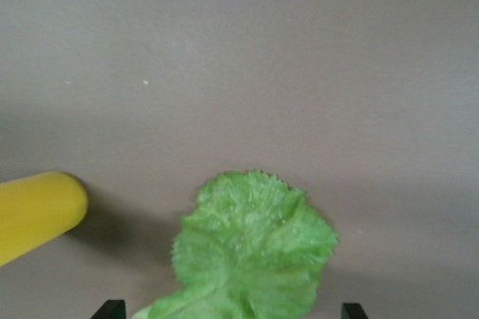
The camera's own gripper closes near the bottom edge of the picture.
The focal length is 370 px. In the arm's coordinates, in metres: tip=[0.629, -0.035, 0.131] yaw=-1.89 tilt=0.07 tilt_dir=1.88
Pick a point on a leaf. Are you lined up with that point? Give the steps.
Leaf: at (253, 249)
Going straight down, the gripper lands at: (253, 232)
Gap right in the image ≈ 0.000 m
Gap up in the image ≈ -0.012 m
Image right, in the arm's axes = (cos(yaw), sin(yaw)) = (cos(-1.89), sin(-1.89)) = (-0.314, -0.949)
Image up, in the arm's axes = (-sin(yaw), cos(yaw)) = (0.949, -0.314)
Move = gap right * image right + gap up * image up = 0.000 * (-0.314, -0.949) + (-0.012) * (0.949, -0.314) = (-0.011, 0.004) m
New position = tip + move = (0.629, -0.035) + (-0.011, 0.004) = (0.618, -0.031) m
Length of the move = sqrt((-0.011)^2 + 0.004^2) = 0.012 m
Lined up (within 0.02 m)? 0.012 < 0.02, so yes
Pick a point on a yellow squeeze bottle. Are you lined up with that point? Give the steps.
Yellow squeeze bottle: at (4, 220)
Going straight down, the gripper lands at: (253, 232)
Gap right in the image ≈ -0.133 m
Gap up in the image ≈ 0.031 m
Image right, in the arm's axes = (cos(yaw), sin(yaw)) = (cos(-1.89), sin(-1.89)) = (-0.314, -0.949)
Image up, in the arm's axes = (-sin(yaw), cos(yaw)) = (0.949, -0.314)
Move = gap right * image right + gap up * image up = -0.133 * (-0.314, -0.949) + 0.031 * (0.949, -0.314) = (0.071, 0.116) m
New position = tip + move = (0.629, -0.035) + (0.071, 0.116) = (0.700, 0.081) m
Length of the move = sqrt(0.071^2 + 0.116^2) = 0.136 m
Lined up (within 0.02 m)? 0.136 >= 0.02, so no
